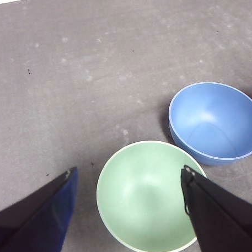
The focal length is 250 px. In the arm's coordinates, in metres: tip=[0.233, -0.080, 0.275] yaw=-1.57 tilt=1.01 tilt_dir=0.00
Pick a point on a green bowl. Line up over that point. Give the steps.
Green bowl: pixel (147, 197)
Going straight down, the gripper lands at: (128, 249)
Gap right in the image ≈ 0.028 m
Gap up in the image ≈ 0.083 m
Image right, in the arm's axes = (cos(yaw), sin(yaw)) = (cos(-1.57), sin(-1.57)) = (0.001, -1.000)
Image up, in the arm's axes = (-sin(yaw), cos(yaw)) = (1.000, 0.001)
Move = gap right * image right + gap up * image up = 0.028 * (0.001, -1.000) + 0.083 * (1.000, 0.001) = (0.083, -0.028) m
Target = tip + move = (0.233, -0.080) + (0.083, -0.028) = (0.316, -0.108) m
Length of the move = sqrt(0.083^2 + (-0.028)^2) = 0.088 m
Lined up before moving (within 0.02 m)? 0.088 >= 0.02, so no
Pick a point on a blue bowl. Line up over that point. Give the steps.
Blue bowl: pixel (218, 123)
Going straight down, the gripper lands at: (128, 249)
Gap right in the image ≈ 0.162 m
Gap up in the image ≈ 0.219 m
Image right, in the arm's axes = (cos(yaw), sin(yaw)) = (cos(-1.57), sin(-1.57)) = (0.001, -1.000)
Image up, in the arm's axes = (-sin(yaw), cos(yaw)) = (1.000, 0.001)
Move = gap right * image right + gap up * image up = 0.162 * (0.001, -1.000) + 0.219 * (1.000, 0.001) = (0.219, -0.162) m
Target = tip + move = (0.233, -0.080) + (0.219, -0.162) = (0.452, -0.242) m
Length of the move = sqrt(0.219^2 + (-0.162)^2) = 0.272 m
Lined up before moving (within 0.02 m)? 0.272 >= 0.02, so no
